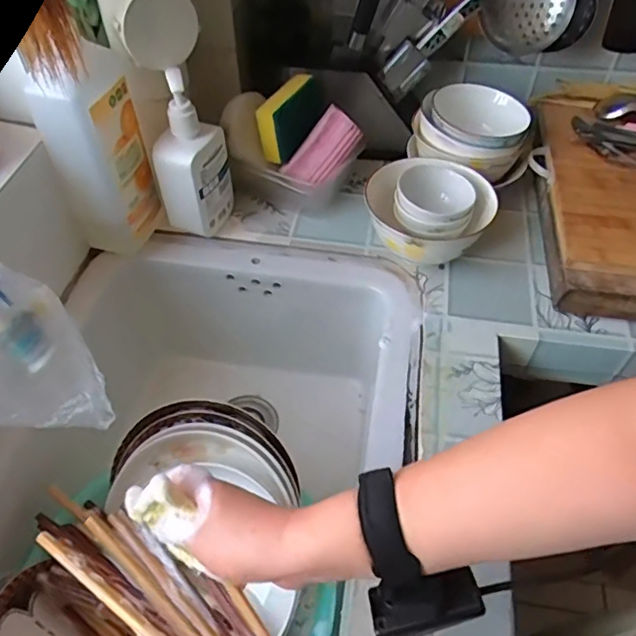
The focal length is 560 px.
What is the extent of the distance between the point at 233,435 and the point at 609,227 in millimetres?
476

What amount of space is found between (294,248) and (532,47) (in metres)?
0.40

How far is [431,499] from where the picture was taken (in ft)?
1.05

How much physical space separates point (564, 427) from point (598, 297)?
0.36 metres

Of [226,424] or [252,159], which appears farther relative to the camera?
[252,159]

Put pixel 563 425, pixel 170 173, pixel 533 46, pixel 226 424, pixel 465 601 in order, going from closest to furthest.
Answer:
1. pixel 563 425
2. pixel 465 601
3. pixel 226 424
4. pixel 170 173
5. pixel 533 46

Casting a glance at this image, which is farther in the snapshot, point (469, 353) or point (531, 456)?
point (469, 353)

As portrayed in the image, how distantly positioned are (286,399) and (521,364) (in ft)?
1.06

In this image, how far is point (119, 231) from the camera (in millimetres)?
668

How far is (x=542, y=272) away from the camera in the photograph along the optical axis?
0.68 metres

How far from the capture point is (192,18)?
595 millimetres

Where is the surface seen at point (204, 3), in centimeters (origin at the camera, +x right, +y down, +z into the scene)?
(-13.6, -37.7, 67.3)

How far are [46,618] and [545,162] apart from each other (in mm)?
752

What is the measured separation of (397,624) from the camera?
1.121 feet

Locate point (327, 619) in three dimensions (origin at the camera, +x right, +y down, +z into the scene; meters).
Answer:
(0.009, 0.275, 0.506)

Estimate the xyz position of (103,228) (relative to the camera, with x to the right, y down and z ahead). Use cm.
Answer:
(-25.4, -10.6, 66.3)

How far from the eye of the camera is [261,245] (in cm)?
71.9

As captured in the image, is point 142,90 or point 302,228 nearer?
point 142,90

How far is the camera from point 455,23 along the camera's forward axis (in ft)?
2.29

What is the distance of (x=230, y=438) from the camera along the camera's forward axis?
0.56 m

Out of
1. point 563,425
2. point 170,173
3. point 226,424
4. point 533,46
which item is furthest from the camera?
point 533,46

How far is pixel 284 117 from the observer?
2.274 ft

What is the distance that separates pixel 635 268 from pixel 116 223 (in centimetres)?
58.5
